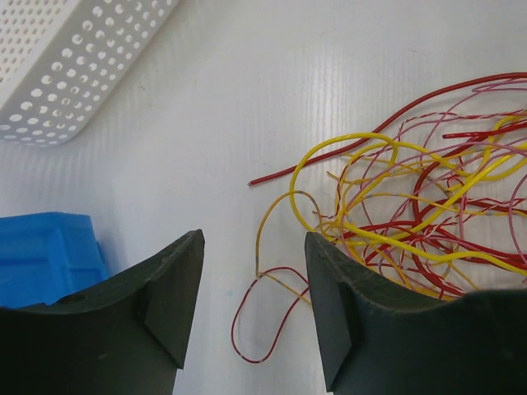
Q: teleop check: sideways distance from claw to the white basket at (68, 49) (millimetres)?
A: 125mm to the left
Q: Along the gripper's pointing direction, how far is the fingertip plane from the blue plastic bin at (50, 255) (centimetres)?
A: 2.6cm
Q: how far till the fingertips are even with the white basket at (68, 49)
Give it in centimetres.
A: 13.2cm
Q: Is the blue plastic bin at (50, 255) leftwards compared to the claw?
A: Yes
